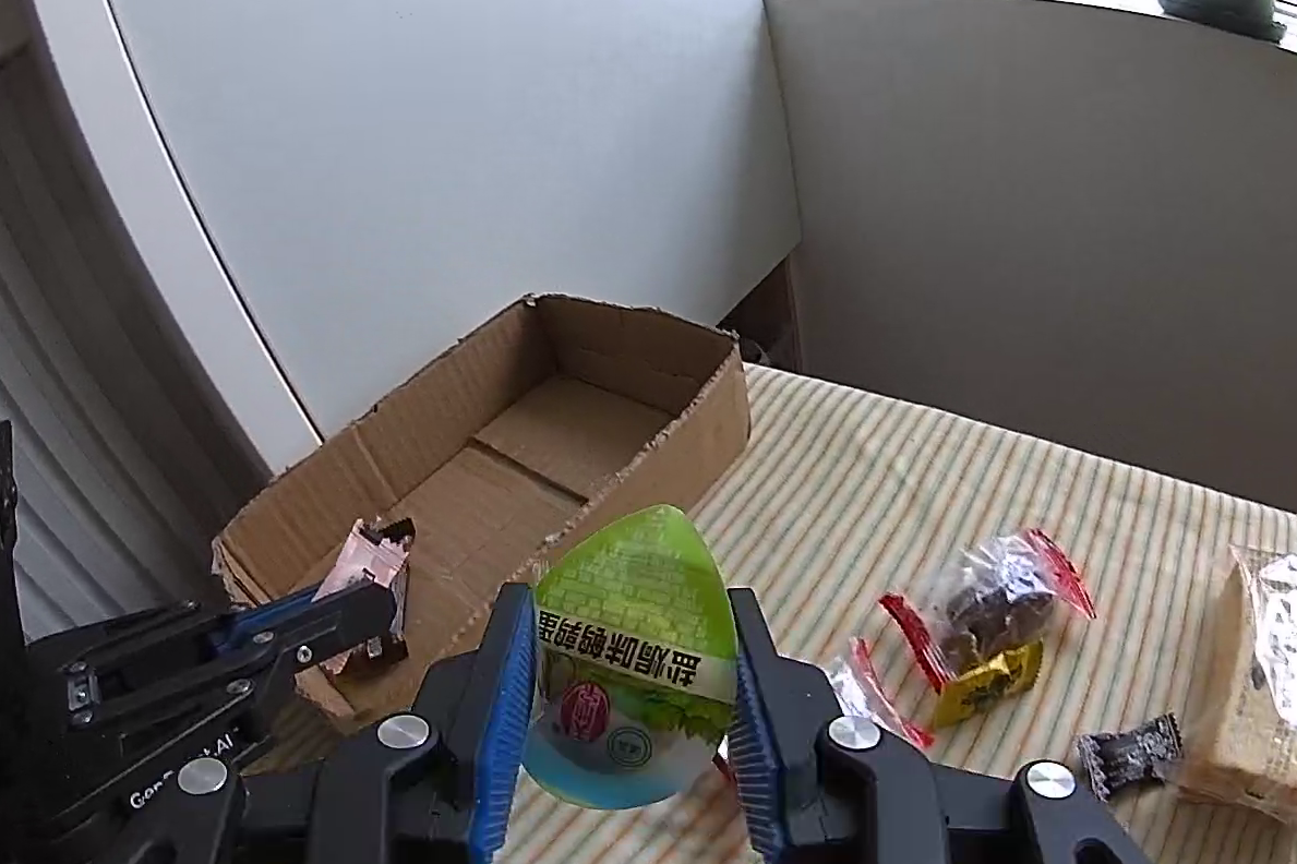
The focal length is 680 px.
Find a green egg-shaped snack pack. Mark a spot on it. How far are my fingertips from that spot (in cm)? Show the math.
Where the fingertips would meet: pixel (624, 620), depth ≈ 12.9 cm
Green egg-shaped snack pack: pixel (636, 678), depth ≈ 10.2 cm
Ahead = object depth - fingertip depth = 10.2 - 12.9 = -2.7 cm
Right of the fingertips ≈ 0.2 cm
Down from the fingertips ≈ 0.2 cm
Total distance = √(ahead² + right² + down²) = √((-2.7)² + 0.2² + 0.2²) = 2.7 cm
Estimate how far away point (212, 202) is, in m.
0.30
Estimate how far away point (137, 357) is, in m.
0.39
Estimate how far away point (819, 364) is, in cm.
91.3
